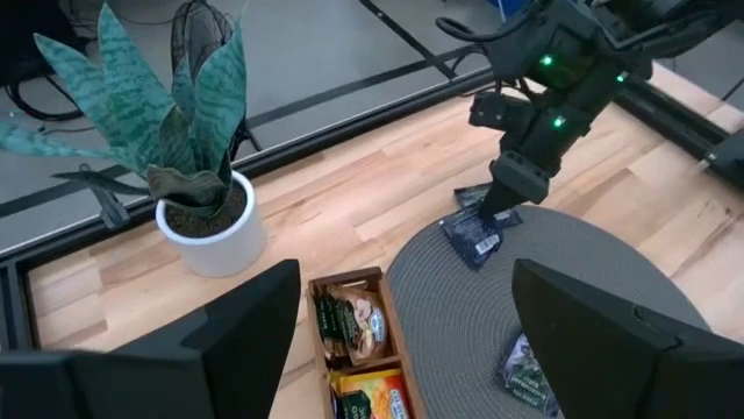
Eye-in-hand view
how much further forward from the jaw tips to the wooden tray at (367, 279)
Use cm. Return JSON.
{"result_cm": 22.0}
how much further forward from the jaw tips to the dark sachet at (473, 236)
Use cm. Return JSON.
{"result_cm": 31.2}
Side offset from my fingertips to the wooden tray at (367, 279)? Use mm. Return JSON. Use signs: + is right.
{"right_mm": -18}
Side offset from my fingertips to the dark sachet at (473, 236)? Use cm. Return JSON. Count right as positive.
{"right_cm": 10.5}
